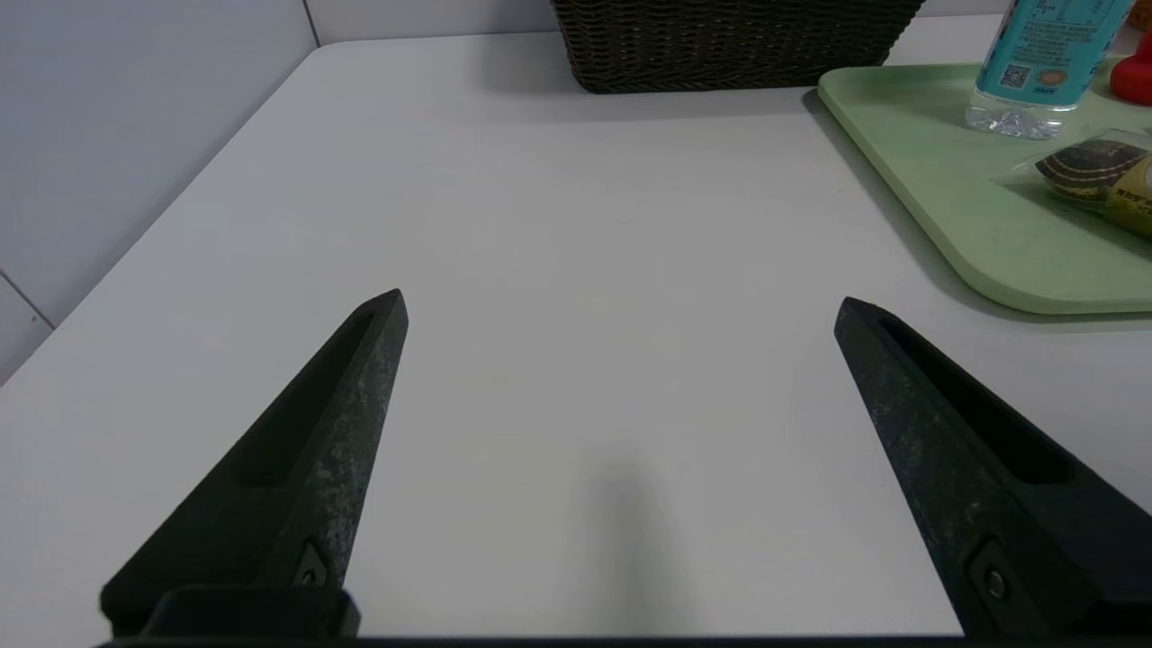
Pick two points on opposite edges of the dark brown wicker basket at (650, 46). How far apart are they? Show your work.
Physical span ≈ 23.7 cm
Edges: (567, 46), (891, 46)
Apparent span = 891 − 567 = 324 px
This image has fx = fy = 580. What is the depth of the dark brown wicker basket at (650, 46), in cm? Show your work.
Depth = focal length × physical span / apparent span = 580 × 23.7 / 324 = 42.4 cm
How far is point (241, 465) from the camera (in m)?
0.077
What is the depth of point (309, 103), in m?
0.456
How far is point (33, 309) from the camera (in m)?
0.267
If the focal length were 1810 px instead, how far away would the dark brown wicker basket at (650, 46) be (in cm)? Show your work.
Depth = focal length × physical span / apparent span = 1810 × 23.7 / 324 = 132.4 cm
